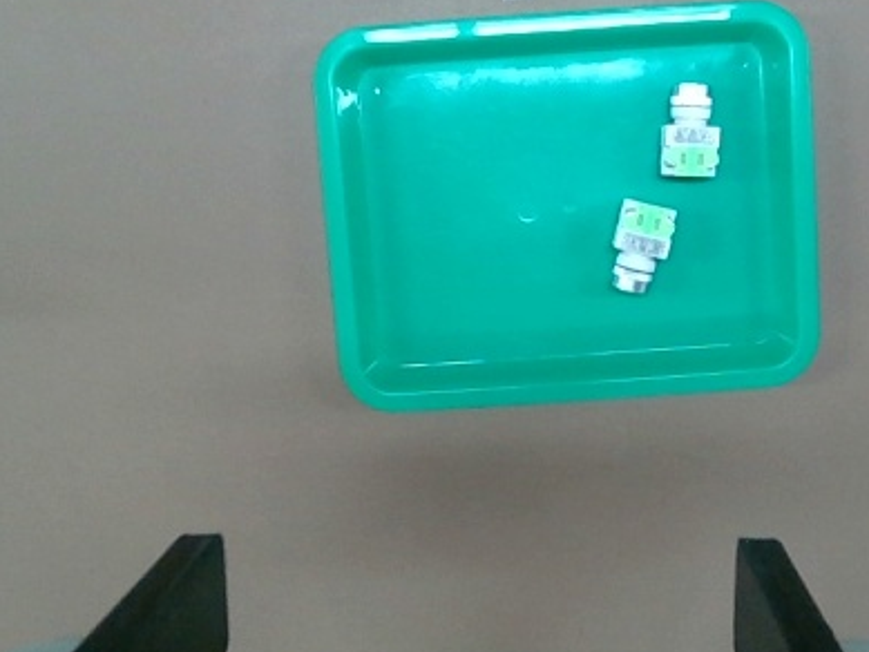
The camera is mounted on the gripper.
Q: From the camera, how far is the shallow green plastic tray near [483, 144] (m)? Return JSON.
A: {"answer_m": 0.611}
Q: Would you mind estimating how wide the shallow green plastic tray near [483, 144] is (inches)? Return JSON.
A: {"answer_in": 13.1}
